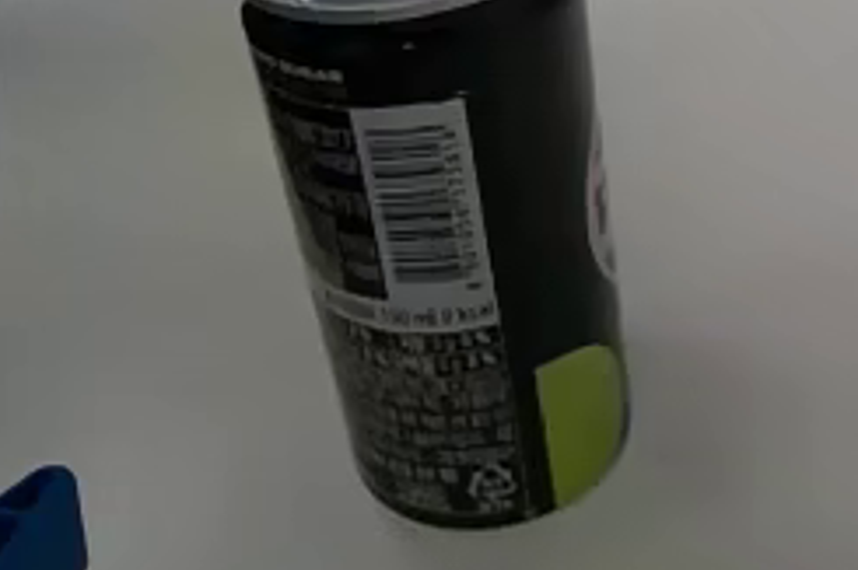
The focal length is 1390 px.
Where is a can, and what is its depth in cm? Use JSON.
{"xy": [425, 89], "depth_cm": 19.4}
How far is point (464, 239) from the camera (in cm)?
20.6
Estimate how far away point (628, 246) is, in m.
0.309
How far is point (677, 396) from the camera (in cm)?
26.4
